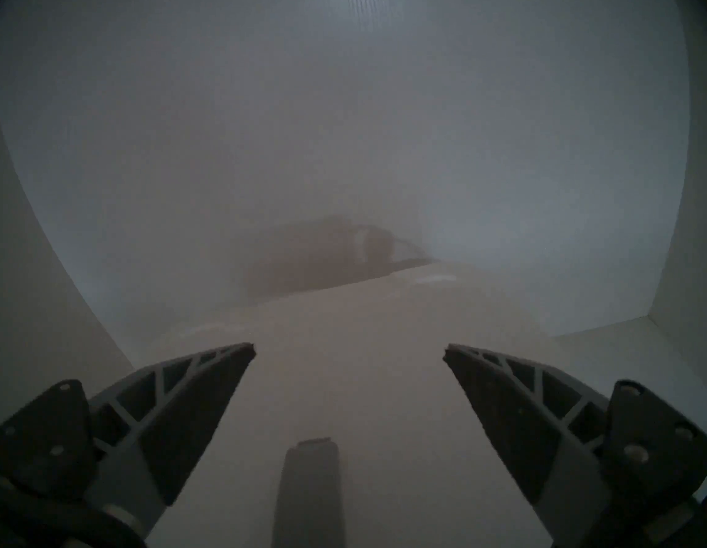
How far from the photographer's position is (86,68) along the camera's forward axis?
0.27m

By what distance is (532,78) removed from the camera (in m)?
0.27

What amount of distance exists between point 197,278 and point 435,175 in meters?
0.36

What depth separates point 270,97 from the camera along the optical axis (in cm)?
29.8

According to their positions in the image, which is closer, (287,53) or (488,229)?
(287,53)

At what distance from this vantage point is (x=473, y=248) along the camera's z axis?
0.39m

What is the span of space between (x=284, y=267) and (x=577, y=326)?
1.549ft

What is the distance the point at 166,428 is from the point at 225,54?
347 mm

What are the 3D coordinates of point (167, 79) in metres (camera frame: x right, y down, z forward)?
(-0.205, -0.212, 0.285)

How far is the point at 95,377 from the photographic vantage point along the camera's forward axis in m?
0.46

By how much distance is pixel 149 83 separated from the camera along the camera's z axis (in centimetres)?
28.6

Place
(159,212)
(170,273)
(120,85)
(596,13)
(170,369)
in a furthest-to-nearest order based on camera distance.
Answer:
(170,273) → (159,212) → (120,85) → (596,13) → (170,369)

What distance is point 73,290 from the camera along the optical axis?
442mm

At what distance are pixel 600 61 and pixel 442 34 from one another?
7.24 inches

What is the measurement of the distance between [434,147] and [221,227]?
0.28m

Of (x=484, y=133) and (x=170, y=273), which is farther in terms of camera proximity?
(x=170, y=273)

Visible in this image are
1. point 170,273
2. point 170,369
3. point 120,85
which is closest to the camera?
point 170,369

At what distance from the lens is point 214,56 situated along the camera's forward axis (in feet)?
0.90

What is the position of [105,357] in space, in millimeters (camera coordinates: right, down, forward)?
(-456, 156, 489)

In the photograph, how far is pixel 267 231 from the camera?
38.3 centimetres

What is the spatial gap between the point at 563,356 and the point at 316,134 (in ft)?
1.55

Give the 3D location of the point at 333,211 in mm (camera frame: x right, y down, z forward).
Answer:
(-25, -77, 366)

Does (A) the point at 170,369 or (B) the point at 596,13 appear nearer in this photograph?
(A) the point at 170,369
